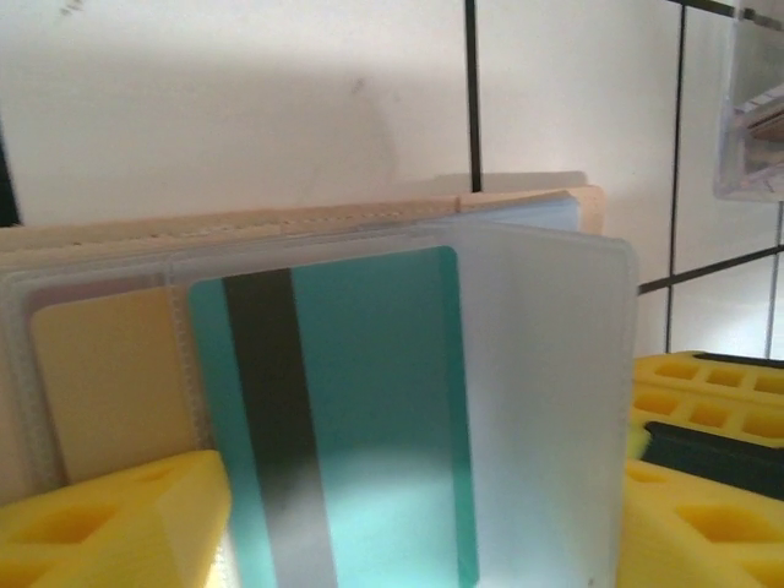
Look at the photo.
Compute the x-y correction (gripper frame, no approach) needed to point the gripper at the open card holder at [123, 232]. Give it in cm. left 4.7 cm, then up 4.5 cm
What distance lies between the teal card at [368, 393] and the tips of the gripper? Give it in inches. approx. 0.7 in
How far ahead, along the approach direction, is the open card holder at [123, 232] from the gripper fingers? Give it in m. approx. 0.010 m
